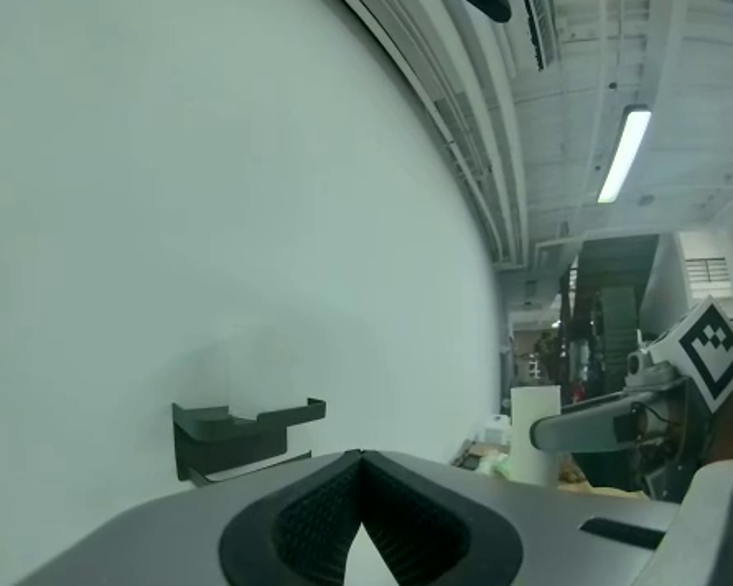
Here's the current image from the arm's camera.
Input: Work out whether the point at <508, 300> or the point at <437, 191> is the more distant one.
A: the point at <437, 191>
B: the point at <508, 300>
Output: B
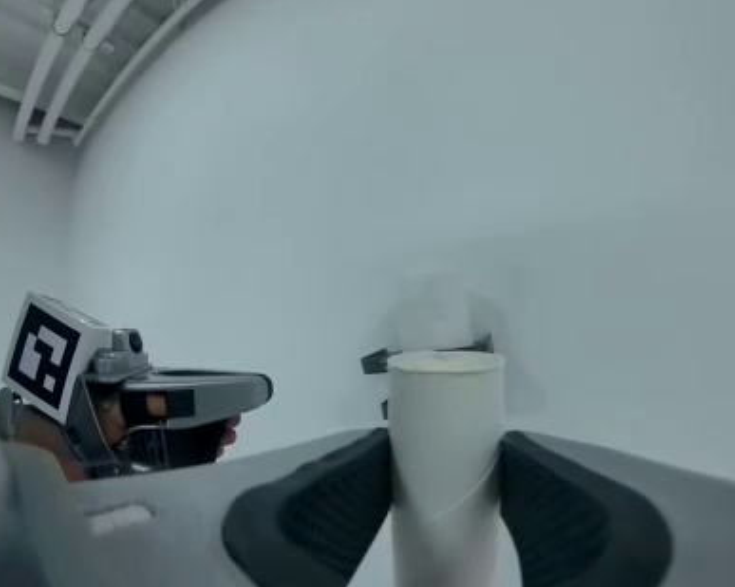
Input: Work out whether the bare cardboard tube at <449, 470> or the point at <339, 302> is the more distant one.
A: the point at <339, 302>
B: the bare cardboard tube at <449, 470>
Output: A
